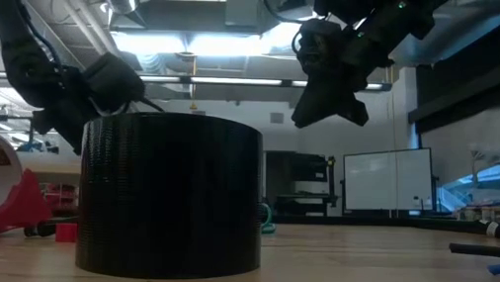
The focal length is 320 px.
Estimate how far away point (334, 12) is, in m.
0.460
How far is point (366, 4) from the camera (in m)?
0.434
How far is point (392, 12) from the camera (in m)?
0.415
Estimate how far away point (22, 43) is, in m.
0.412
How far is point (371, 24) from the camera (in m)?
0.421
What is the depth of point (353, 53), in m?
0.418
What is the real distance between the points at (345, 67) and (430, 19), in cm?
13.0
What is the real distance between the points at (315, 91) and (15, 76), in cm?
38.5
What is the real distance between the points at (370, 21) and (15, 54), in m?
0.458
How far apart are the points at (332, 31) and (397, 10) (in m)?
0.125
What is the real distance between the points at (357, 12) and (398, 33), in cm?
6.4
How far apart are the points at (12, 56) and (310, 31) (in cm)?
36.8
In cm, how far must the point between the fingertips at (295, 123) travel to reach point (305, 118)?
1.6
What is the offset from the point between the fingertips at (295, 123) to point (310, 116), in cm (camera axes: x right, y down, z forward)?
2.1, -1.0, 0.0
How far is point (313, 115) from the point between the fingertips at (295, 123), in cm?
2.7
